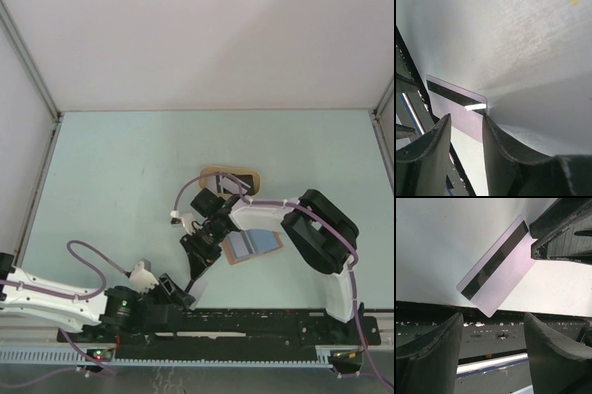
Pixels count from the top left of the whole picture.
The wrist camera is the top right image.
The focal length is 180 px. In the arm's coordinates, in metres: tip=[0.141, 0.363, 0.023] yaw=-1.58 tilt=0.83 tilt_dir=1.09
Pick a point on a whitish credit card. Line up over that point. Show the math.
Whitish credit card: pixel (454, 96)
Where the gripper would land: (476, 111)
Gap right in the image: about -0.027 m
Gap up in the image: about 0.005 m
Image right, in the arm's axes = (cos(yaw), sin(yaw)) = (cos(-1.58), sin(-1.58)) = (-0.009, -1.000)
Image up, in the arm's axes = (-sin(yaw), cos(yaw)) = (1.000, -0.009)
Move = gap right * image right + gap up * image up = -0.027 * (-0.009, -1.000) + 0.005 * (1.000, -0.009) = (0.005, 0.027) m
Target = tip + move = (0.141, 0.363) + (0.005, 0.027) = (0.146, 0.390) m
Distance to move = sqrt(0.005^2 + 0.027^2) = 0.027 m
Lined up already (within 0.02 m)? 0.027 >= 0.02, so no
